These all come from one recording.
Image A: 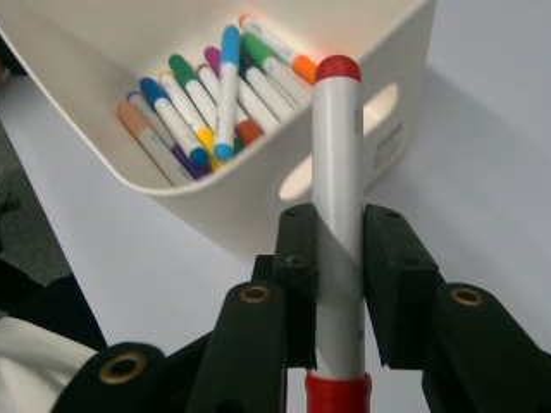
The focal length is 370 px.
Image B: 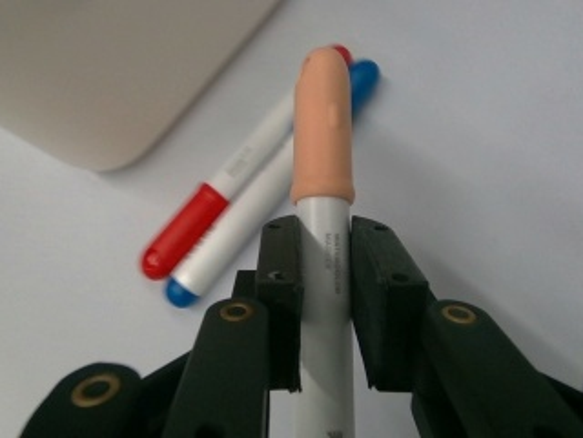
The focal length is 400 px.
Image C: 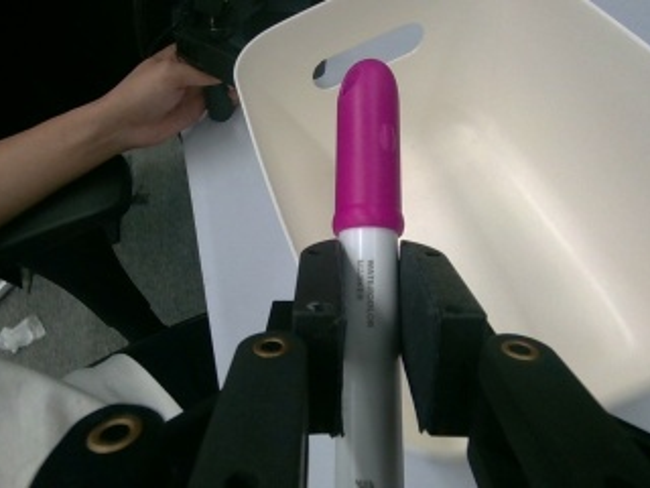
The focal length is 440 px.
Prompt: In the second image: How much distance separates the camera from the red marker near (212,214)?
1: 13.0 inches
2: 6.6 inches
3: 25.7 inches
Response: 2

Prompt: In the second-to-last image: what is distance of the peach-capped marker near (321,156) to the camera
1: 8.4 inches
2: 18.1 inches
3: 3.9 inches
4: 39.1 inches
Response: 3

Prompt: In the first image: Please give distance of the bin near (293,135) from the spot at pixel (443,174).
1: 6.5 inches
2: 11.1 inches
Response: 1

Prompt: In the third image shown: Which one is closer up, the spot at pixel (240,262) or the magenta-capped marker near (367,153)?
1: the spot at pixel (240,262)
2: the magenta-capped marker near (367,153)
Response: 2

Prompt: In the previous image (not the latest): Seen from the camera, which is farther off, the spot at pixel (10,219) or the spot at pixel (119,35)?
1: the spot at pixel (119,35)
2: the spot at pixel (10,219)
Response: 2

